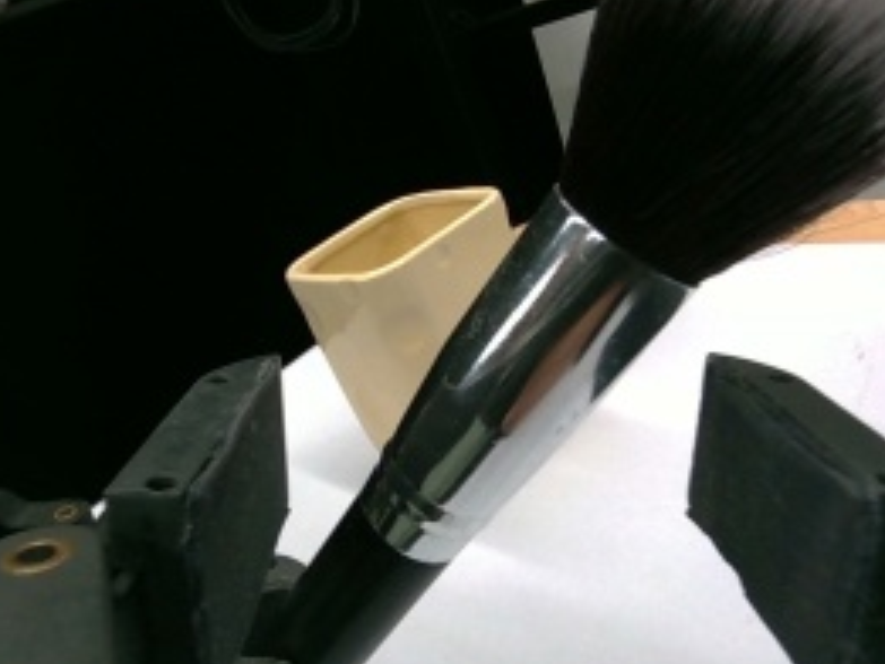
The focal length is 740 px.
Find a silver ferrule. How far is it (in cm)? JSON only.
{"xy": [571, 306], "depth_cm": 8.7}
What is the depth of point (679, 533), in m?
0.257
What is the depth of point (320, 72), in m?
1.256
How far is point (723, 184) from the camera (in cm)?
7.8
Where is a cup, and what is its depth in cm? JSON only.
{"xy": [388, 282], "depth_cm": 27.5}
